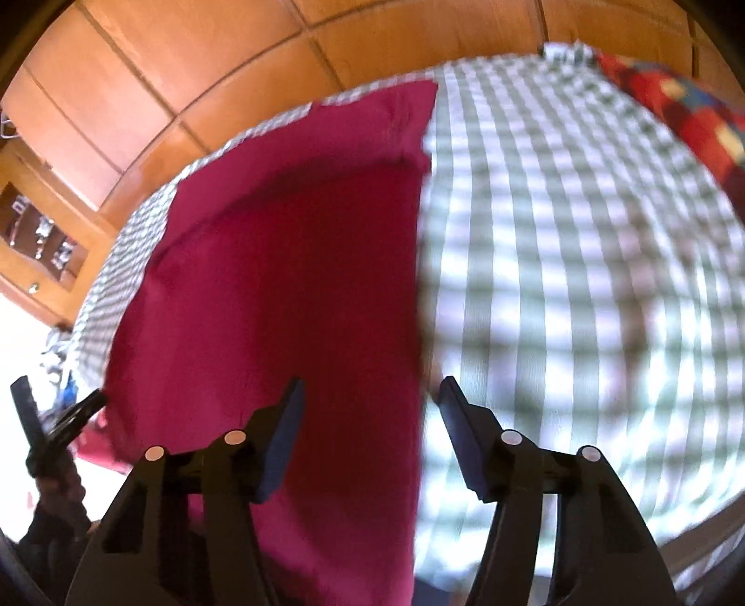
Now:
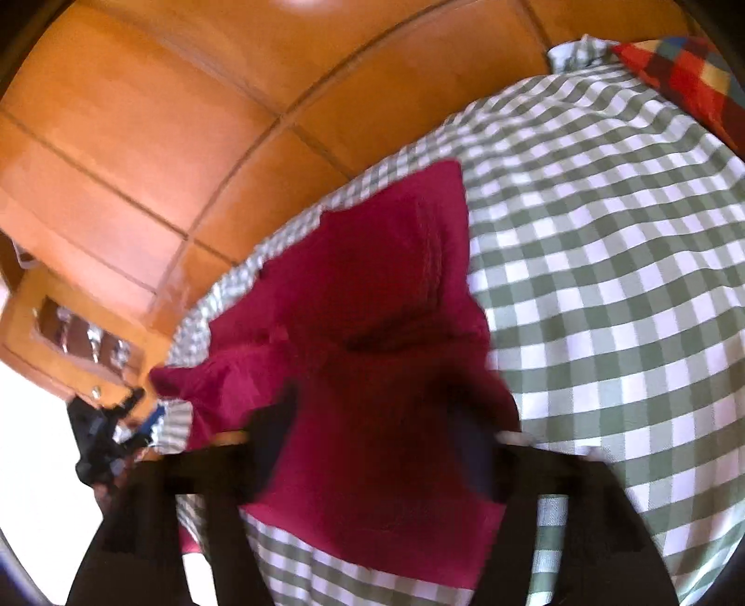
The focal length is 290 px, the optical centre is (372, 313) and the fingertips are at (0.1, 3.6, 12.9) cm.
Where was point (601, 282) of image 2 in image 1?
[529, 178]
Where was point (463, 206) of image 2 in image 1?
[431, 103]
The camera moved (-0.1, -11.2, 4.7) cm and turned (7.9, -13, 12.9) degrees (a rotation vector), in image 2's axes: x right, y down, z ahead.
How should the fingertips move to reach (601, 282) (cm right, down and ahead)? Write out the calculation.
Match in image 1: (529, 178)
Lens distortion: too large to triangulate
Estimated depth: about 12.5 cm
Right of the camera: about 12.9 cm
Down from the camera: about -1.7 cm
Offset = (right, down, depth) - fingertips = (12.9, -1.7, 12.5) - (0.1, 3.6, 12.9) = (12.8, -5.3, -0.4) cm
Between the fingers? no
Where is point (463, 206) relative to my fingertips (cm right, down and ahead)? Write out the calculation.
Match in image 1: (431, 103)
Lens distortion: too large to triangulate
Estimated depth: about 20.9 cm
Right of the camera: about 7.2 cm
Down from the camera: about -8.4 cm
Offset = (right, down, depth) - fingertips = (7.2, -8.4, 20.9) - (0.1, 3.6, 12.9) = (7.1, -12.0, 8.0) cm
Between the fingers? no
